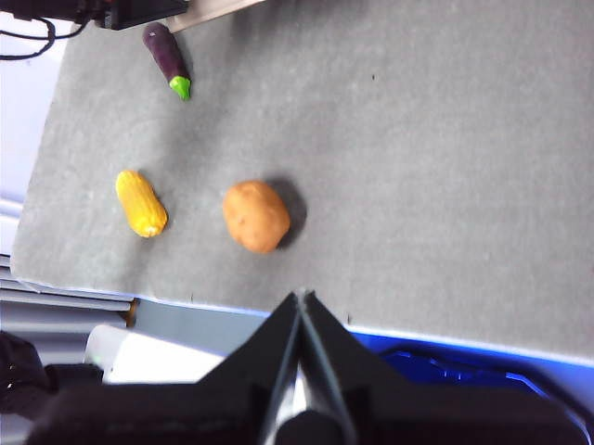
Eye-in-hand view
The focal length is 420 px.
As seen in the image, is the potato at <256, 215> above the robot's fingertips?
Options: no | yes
yes

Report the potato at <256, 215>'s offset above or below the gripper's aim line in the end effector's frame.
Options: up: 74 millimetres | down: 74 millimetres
down: 74 millimetres

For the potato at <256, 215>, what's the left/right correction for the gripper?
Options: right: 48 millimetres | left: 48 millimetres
left: 48 millimetres

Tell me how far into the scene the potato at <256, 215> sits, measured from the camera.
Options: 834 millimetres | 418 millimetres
418 millimetres

